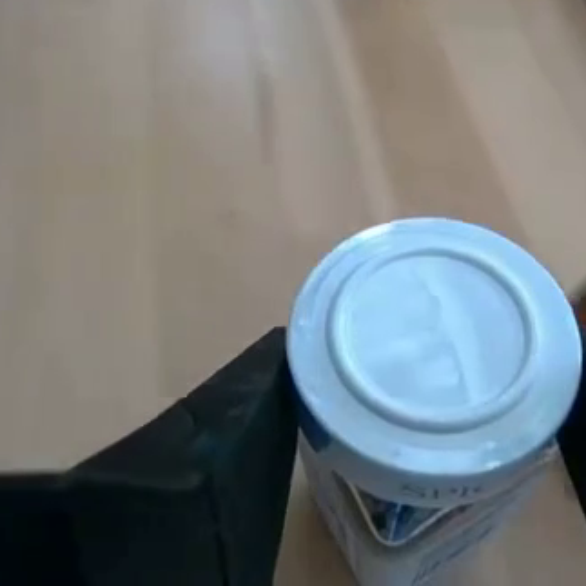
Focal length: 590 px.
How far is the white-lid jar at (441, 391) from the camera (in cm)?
8.8
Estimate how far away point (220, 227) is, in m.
0.217
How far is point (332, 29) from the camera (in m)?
0.281
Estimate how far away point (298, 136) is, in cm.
24.4
